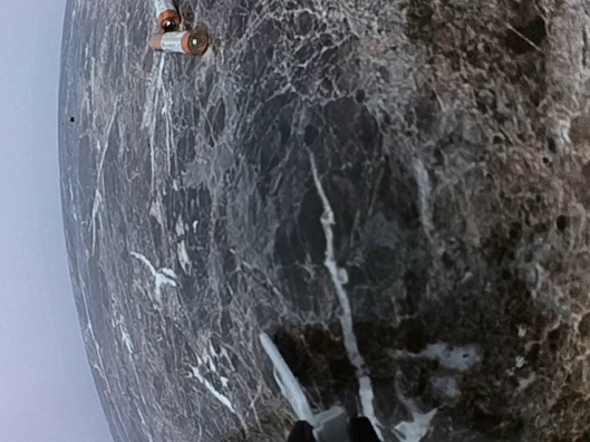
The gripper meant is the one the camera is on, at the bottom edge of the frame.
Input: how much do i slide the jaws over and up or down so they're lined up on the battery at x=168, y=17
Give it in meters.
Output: Left by 0.076 m; up by 0.117 m.
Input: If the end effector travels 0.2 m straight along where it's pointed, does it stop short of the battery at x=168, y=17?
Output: No.
